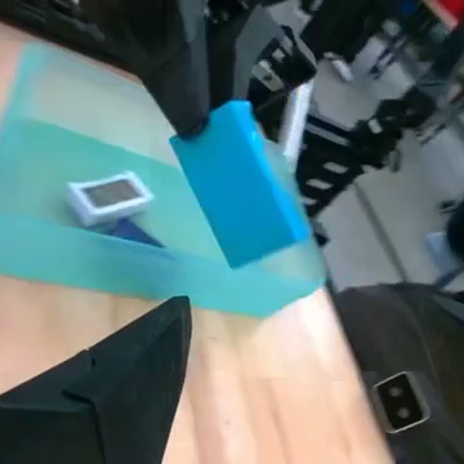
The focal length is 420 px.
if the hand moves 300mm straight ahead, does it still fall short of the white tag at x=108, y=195 no
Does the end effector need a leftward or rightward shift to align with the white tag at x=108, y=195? The answer is left.
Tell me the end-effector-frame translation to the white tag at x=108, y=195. Move the gripper 135mm left, 27mm down and 225mm forward.
